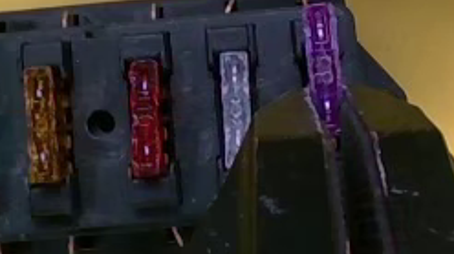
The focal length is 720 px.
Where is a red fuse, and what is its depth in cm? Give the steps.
Position in the image: (145, 88)
Edges: (147, 59), (150, 178)
Span in pixels = sqrt((150 - 147)^2 + (178 - 59)^2) = 119 px
True span ≈ 2.1 cm
Distance = focal length * true span / span in pixels = 720 * 2.1 / 119 = 12.7 cm
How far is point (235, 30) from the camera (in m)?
0.129
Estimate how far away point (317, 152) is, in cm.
7.5
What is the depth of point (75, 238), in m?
0.134
